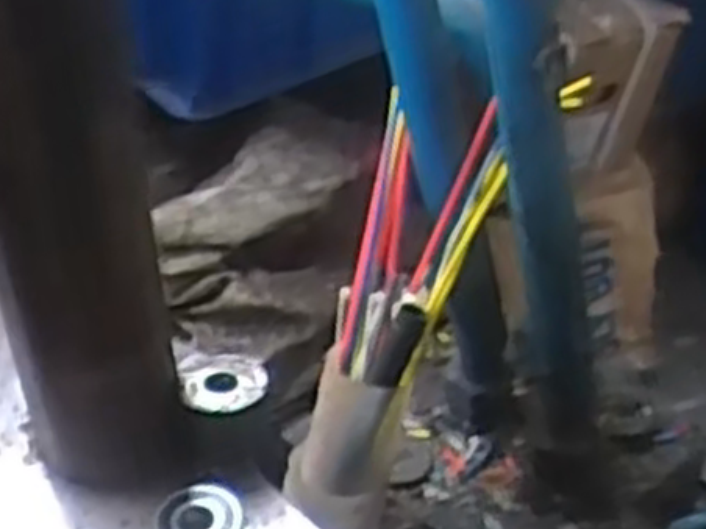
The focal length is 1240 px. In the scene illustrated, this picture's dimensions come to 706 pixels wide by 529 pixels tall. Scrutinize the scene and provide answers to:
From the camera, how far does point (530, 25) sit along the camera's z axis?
463 millimetres

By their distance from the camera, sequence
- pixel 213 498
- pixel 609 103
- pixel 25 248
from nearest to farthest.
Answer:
1. pixel 25 248
2. pixel 213 498
3. pixel 609 103

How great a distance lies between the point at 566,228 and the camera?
0.52 metres

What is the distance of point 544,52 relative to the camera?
0.47 metres

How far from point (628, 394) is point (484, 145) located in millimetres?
181

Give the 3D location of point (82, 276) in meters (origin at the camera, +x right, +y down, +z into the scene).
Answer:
(-0.098, 0.004, 0.444)

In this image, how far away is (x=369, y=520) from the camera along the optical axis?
0.56m

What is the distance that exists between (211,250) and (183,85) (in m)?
0.12

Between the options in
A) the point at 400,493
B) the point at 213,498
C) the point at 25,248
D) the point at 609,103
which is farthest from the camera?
the point at 609,103

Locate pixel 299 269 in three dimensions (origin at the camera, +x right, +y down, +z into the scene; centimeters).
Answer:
(-3.1, 0.3, 71.5)

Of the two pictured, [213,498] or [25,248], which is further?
[213,498]

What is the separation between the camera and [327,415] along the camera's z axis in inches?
21.59

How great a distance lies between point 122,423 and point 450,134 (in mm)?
185

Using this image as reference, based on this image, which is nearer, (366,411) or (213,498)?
(213,498)

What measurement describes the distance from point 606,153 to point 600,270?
3.79 inches

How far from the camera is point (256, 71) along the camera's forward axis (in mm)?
754

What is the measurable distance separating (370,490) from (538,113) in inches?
7.34

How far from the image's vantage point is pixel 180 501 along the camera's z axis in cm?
48.0

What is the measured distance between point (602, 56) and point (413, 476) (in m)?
0.45

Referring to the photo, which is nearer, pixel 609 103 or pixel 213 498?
pixel 213 498

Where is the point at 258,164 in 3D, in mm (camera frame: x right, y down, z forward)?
(-54, -56, 705)

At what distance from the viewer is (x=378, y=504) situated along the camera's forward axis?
56.3 cm

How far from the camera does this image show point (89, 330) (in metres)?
0.46
